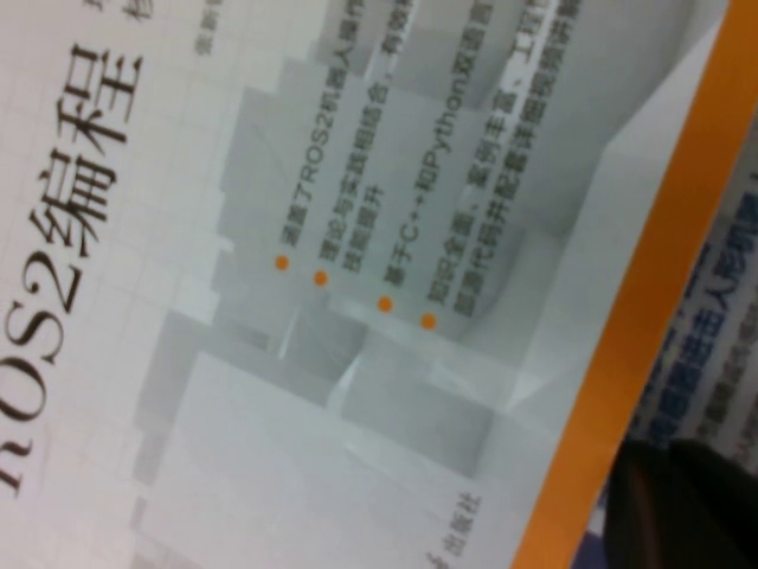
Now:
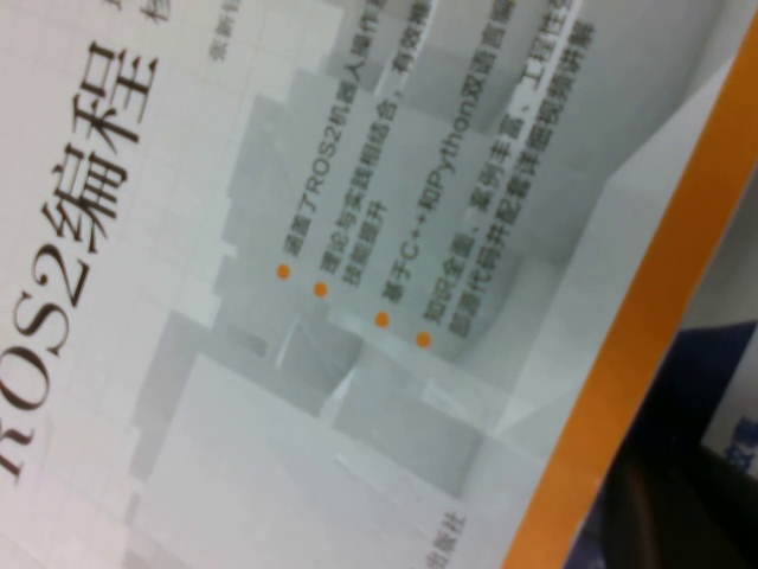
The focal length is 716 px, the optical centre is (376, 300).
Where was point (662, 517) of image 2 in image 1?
on the gripper
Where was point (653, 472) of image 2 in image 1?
on the gripper
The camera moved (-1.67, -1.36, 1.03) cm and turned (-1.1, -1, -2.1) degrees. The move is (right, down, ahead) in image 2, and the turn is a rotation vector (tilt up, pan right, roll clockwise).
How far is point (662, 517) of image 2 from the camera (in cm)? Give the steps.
In image 1: it moves with the camera, so can't triangulate
Estimated depth ≈ 9.1 cm
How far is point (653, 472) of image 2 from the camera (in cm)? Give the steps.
In image 1: it moves with the camera, so can't triangulate
Estimated depth ≈ 10.2 cm
